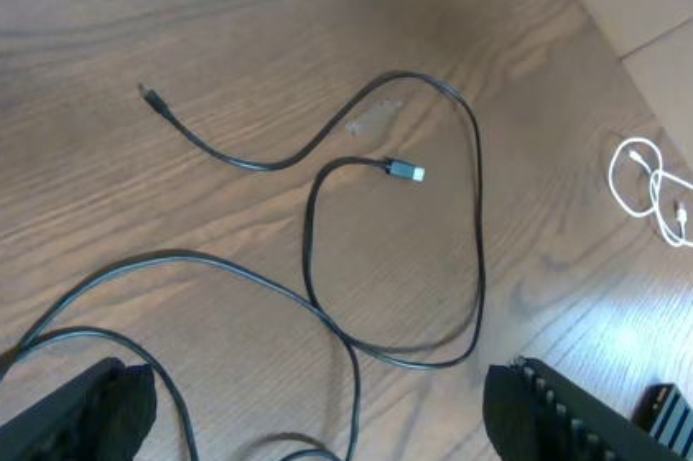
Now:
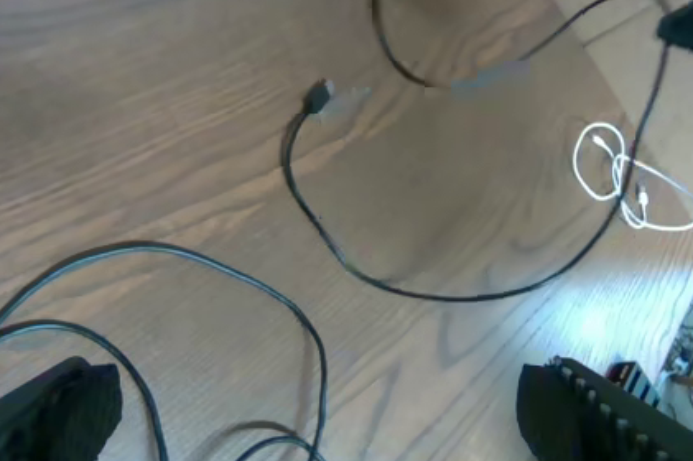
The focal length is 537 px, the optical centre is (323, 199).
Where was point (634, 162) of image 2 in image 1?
[673, 178]
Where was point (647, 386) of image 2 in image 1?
[686, 409]
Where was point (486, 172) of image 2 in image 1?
[519, 186]
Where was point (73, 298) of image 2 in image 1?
[111, 306]
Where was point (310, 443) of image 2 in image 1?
[340, 457]
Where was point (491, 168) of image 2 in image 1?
[524, 183]
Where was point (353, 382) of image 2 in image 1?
[383, 397]
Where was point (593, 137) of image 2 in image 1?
[629, 152]
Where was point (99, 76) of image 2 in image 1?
[139, 90]
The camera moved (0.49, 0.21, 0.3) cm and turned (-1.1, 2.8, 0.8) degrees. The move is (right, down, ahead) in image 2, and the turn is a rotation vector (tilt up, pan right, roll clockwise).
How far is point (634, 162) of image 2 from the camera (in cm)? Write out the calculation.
In image 1: (673, 178)
Lens distortion: small
Without the rotation = (673, 178) rotated by (1.1, -2.8, -0.8) degrees = (637, 164)
Disparity in x = 637 − 634 = 3 px, too small to triangulate
Depth ≈ 80.2 cm
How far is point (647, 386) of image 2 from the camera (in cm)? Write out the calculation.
In image 1: (686, 409)
Lens distortion: small
Without the rotation = (686, 409) rotated by (1.1, -2.8, -0.8) degrees = (649, 386)
Disparity in x = 649 − 647 = 2 px, too small to triangulate
Depth ≈ 61.5 cm
